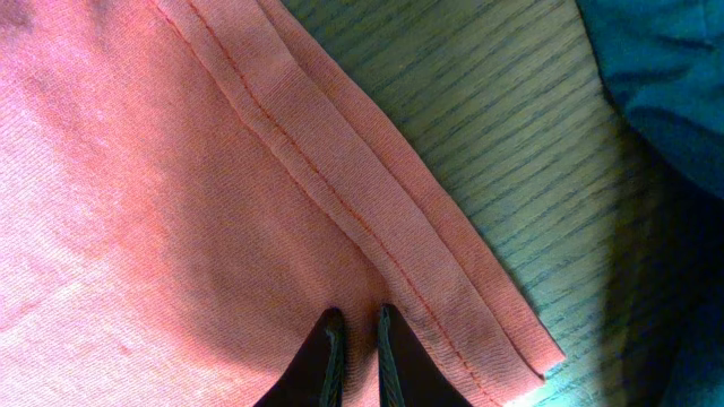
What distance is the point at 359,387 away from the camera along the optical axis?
0.321ft

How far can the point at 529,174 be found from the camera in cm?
9.1

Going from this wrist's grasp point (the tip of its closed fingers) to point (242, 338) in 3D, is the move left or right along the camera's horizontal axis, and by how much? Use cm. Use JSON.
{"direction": "left", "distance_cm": 3.1}

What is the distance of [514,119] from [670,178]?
42 mm

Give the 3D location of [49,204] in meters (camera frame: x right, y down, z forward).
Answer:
(-0.079, 0.001, 0.093)

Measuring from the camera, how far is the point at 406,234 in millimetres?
93

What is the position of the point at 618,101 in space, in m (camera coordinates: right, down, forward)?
(0.061, -0.024, 0.085)

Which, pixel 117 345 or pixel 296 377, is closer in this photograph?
pixel 296 377

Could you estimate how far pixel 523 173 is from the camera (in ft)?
0.297

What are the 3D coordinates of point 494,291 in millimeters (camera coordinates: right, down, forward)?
(35, 23, 95)

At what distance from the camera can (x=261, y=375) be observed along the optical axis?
3.95 inches

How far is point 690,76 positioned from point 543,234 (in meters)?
0.045

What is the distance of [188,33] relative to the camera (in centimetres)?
8.7

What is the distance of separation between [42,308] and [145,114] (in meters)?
0.060

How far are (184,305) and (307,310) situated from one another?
0.108ft

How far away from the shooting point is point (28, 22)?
0.085 metres

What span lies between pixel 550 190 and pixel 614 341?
46mm

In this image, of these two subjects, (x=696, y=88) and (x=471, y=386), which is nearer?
(x=696, y=88)

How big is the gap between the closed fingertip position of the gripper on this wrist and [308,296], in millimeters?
17

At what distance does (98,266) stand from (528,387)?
11.9cm

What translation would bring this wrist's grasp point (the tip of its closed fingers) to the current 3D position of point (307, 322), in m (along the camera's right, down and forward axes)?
(-0.014, -0.003, 0.003)

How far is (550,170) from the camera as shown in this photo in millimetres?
90

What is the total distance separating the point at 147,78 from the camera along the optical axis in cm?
8.9
